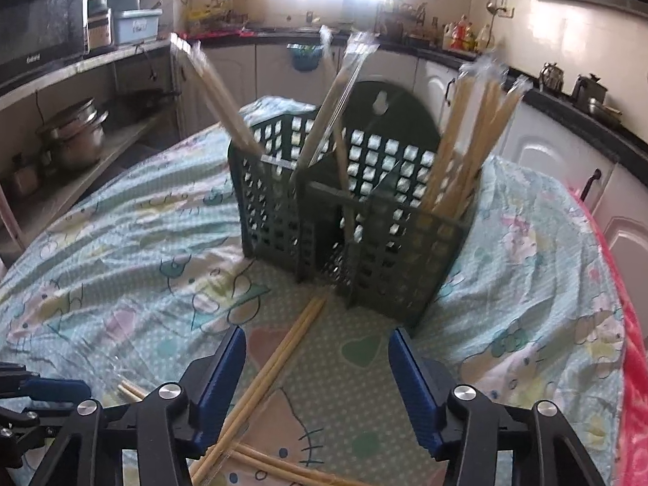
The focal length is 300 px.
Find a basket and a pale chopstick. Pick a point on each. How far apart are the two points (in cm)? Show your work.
Basket: at (399, 259), depth ≈ 19.5 cm
Pale chopstick: at (264, 380), depth ≈ 18.8 cm
Difference across the image ≈ 12.2 cm
Depth difference = 19.5 - 18.8 = 0.7 cm
Distance = sqrt(difference across the image^2 + depth difference^2) = sqrt(12.2^2 + 0.7^2) = 12.2 cm
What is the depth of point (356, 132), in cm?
23.3
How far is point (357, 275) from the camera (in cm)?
22.5
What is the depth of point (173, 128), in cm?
136.6
